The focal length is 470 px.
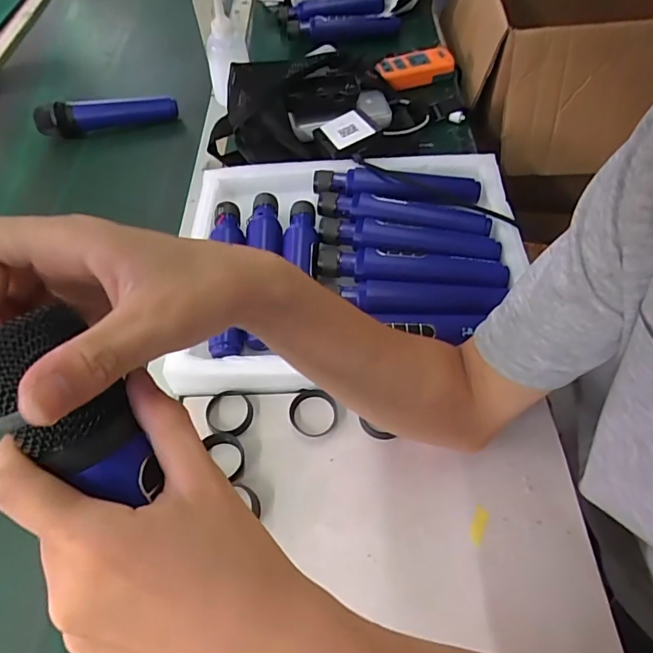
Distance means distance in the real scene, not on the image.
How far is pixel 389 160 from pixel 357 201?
0.276 ft

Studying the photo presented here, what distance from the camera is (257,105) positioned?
0.620 metres

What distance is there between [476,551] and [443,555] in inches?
1.06

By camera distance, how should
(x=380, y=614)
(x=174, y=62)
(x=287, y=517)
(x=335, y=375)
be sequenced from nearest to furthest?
(x=335, y=375), (x=380, y=614), (x=287, y=517), (x=174, y=62)

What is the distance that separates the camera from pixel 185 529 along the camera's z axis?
0.582 ft

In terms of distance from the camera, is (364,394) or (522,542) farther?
(522,542)

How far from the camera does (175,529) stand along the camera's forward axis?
0.176m

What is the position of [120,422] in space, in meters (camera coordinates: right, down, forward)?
(-0.083, 0.039, 0.190)

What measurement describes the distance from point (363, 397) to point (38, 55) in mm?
1074

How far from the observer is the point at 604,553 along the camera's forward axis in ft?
1.565

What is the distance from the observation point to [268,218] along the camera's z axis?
1.677ft

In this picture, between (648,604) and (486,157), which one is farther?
(486,157)

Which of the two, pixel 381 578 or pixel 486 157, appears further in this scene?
pixel 486 157

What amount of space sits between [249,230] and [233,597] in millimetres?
402

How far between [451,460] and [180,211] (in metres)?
0.594

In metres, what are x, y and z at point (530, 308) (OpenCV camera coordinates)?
(0.137, -0.012, 0.316)

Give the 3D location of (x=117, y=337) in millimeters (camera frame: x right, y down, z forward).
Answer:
(-78, 4, 175)

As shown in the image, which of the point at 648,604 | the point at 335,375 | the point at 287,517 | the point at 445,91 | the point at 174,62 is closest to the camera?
the point at 335,375

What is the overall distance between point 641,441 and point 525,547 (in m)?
0.127

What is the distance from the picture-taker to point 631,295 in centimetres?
28.6

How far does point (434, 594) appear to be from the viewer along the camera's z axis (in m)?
0.357

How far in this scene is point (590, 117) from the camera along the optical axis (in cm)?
67.0

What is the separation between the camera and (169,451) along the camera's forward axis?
196 millimetres
